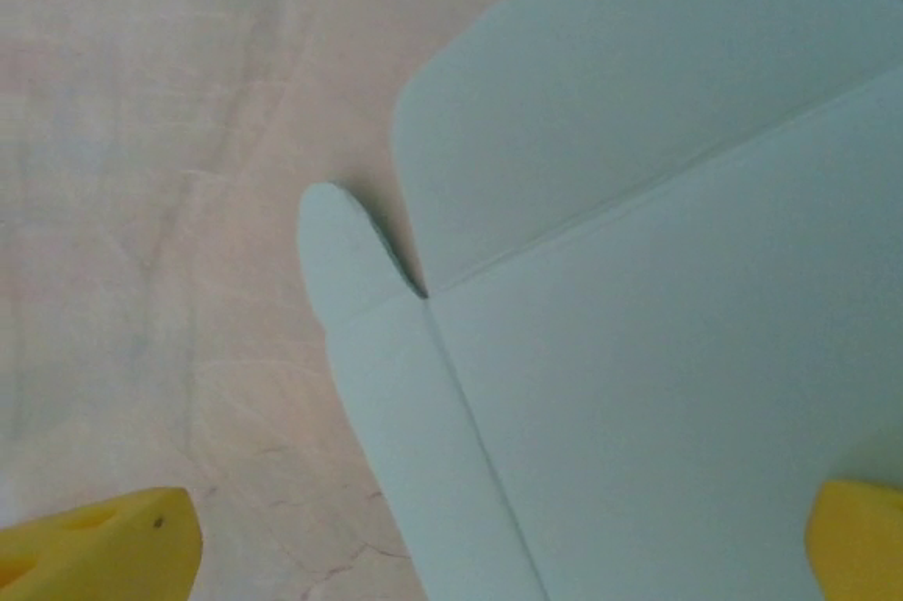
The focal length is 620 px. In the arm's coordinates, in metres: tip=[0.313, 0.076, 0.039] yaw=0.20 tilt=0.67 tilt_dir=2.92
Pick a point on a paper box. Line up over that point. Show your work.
Paper box: pixel (672, 376)
Going straight down, the gripper lands at: (591, 445)
Error right in the image ~ 0.015 m
Error up in the image ~ 0.017 m
Image right, in the arm's axes = (cos(yaw), sin(yaw)) = (cos(0.20), sin(0.20)) = (0.980, 0.199)
Image up, in the arm's axes = (-sin(yaw), cos(yaw)) = (-0.199, 0.980)
Move = error right * image right + error up * image up = 0.015 * (0.980, 0.199) + 0.017 * (-0.199, 0.980) = (0.011, 0.020) m
Target = tip + move = (0.313, 0.076) + (0.011, 0.020) = (0.324, 0.096) m
Length of the move = sqrt(0.011**2 + 0.020**2) = 0.023 m
Lined up already (within 0.02 m)? 0.023 >= 0.02, so no
